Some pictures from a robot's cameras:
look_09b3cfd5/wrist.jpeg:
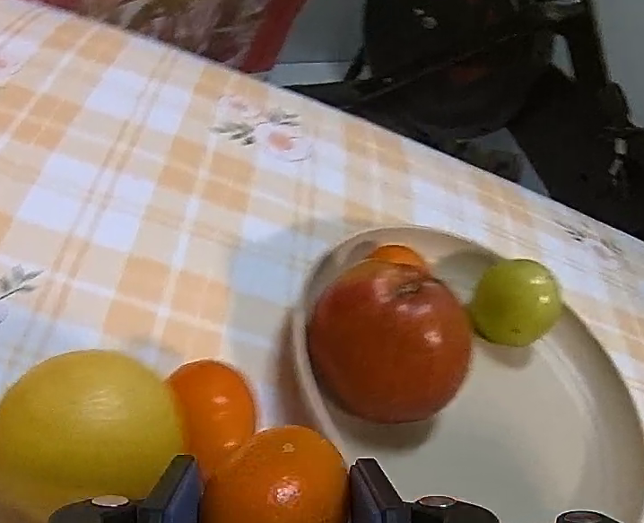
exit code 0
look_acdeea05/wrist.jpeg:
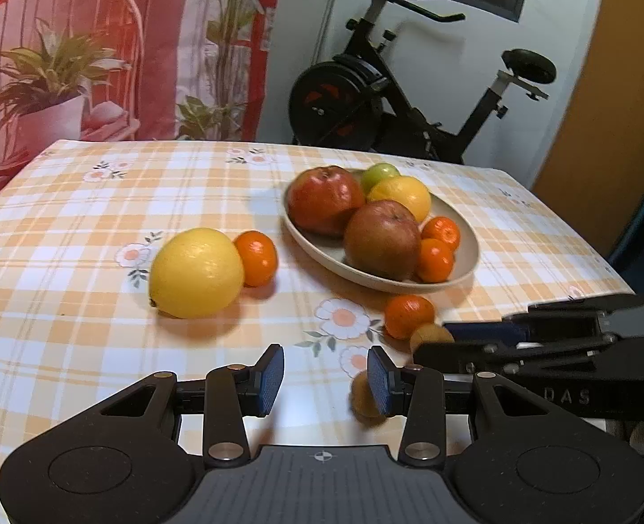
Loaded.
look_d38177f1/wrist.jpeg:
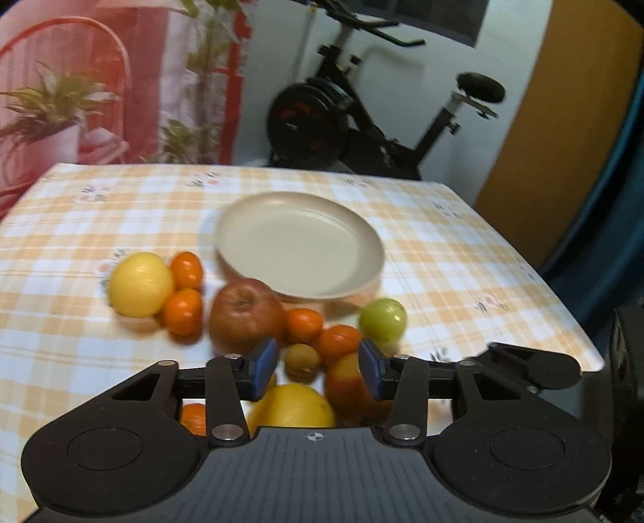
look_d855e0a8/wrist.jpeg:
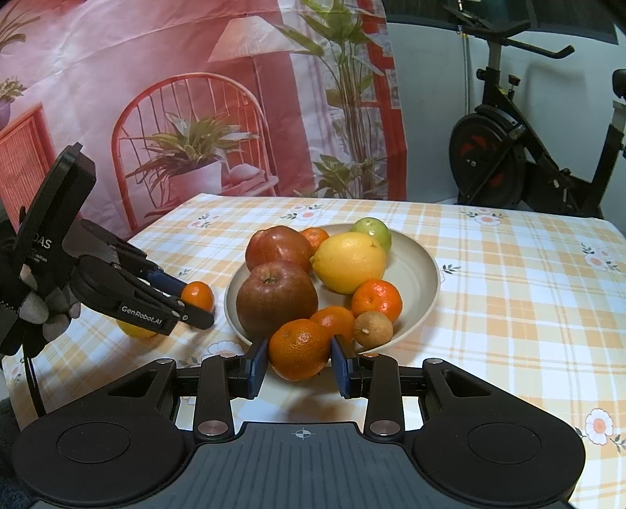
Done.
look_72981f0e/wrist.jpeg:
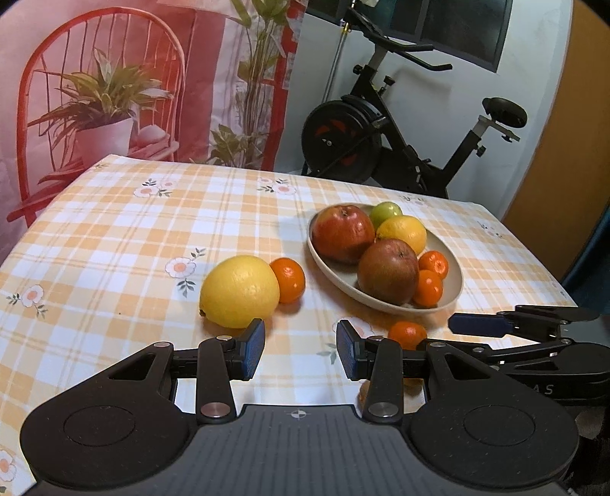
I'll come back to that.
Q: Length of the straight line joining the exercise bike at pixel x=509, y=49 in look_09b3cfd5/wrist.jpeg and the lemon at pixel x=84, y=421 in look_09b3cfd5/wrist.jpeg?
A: It comes to 129.0cm.
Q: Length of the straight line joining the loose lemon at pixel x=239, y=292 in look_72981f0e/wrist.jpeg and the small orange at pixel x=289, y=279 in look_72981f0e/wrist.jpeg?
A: Just about 5.5cm.
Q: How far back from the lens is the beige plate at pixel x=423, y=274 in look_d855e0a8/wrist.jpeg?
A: That's 25.5cm.
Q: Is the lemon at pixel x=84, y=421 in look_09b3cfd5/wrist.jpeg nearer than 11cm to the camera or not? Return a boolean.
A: false
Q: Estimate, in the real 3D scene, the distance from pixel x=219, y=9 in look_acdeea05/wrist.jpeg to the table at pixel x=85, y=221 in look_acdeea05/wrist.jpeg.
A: Somewhere around 68.5cm.
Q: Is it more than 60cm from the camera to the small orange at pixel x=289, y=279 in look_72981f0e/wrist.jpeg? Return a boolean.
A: false
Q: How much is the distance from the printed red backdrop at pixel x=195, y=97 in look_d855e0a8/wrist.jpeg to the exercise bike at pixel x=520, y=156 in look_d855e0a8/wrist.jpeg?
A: Roughly 114.7cm in a straight line.
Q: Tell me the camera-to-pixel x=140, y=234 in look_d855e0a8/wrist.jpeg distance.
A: Its depth is about 53.7cm.
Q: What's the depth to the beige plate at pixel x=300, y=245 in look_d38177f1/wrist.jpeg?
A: Close to 35.9cm.
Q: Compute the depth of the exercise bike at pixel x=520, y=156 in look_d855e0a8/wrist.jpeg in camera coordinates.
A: Looks like 83.2cm.
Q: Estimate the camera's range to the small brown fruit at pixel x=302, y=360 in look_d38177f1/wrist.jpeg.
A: I'd estimate 22.6cm.
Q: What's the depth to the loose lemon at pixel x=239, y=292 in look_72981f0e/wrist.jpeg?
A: About 19.9cm.
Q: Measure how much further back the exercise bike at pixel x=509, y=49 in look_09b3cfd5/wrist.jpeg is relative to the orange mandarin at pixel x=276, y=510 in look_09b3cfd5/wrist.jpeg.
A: 115.1cm, approximately.
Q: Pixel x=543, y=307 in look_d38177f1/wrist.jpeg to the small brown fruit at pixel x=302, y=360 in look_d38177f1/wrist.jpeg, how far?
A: Somewhere around 41.8cm.
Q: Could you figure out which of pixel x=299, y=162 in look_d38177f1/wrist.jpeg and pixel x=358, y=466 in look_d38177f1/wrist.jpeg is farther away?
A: Looks like pixel x=299, y=162 in look_d38177f1/wrist.jpeg.
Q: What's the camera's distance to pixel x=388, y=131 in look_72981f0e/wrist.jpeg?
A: Around 119.9cm.
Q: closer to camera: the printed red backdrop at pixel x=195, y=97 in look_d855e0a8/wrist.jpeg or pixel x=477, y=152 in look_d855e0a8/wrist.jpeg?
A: the printed red backdrop at pixel x=195, y=97 in look_d855e0a8/wrist.jpeg
